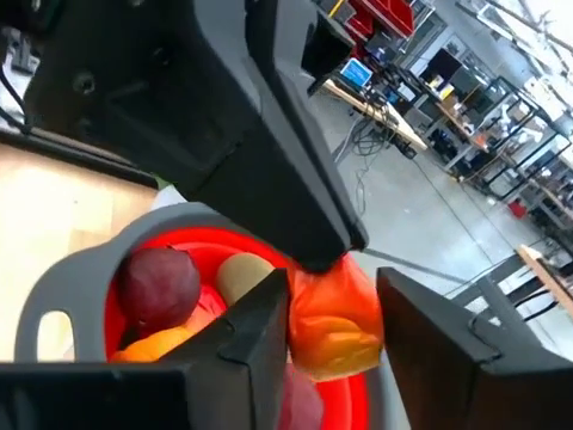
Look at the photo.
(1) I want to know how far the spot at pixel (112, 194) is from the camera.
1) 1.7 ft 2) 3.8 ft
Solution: 1
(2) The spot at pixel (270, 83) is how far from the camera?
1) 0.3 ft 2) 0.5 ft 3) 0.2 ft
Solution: 1
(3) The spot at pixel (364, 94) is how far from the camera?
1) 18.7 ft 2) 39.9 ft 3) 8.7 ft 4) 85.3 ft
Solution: 3
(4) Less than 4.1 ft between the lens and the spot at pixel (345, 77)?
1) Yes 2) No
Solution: 2
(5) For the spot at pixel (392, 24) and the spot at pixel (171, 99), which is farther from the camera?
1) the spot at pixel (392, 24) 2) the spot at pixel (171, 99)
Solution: 1
